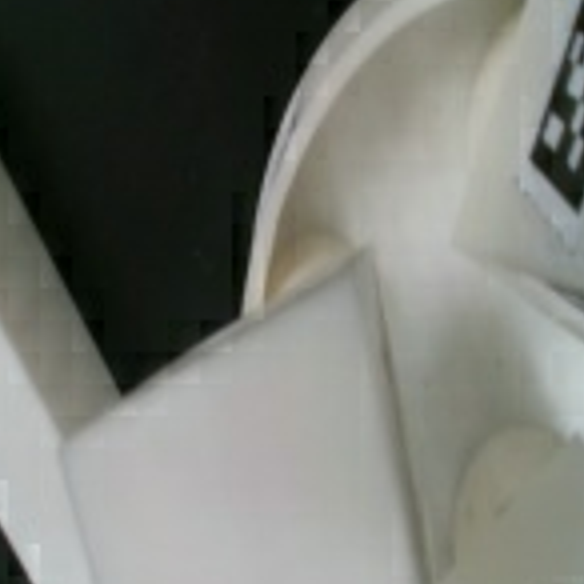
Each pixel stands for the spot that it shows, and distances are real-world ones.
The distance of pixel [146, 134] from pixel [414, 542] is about 4.3 in.
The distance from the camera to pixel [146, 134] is 6.2 in.
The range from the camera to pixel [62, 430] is 5.5 in.
